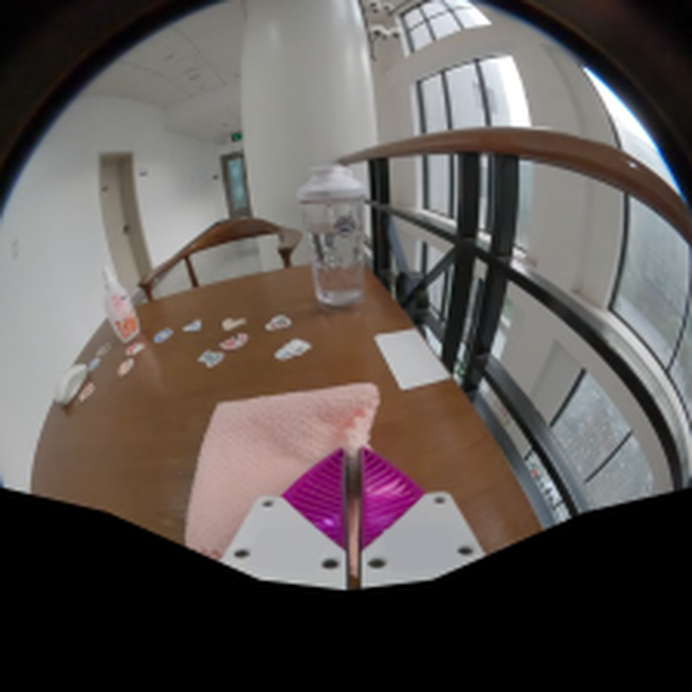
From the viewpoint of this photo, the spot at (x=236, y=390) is 281 millimeters away.
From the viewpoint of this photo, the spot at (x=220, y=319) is 416 millimeters away.
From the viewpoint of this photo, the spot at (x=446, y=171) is 4266 millimeters away.
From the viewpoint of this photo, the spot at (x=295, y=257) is 1708 millimeters away.
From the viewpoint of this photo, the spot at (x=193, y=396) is 274 millimeters away.
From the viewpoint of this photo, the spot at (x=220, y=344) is 356 millimeters away.
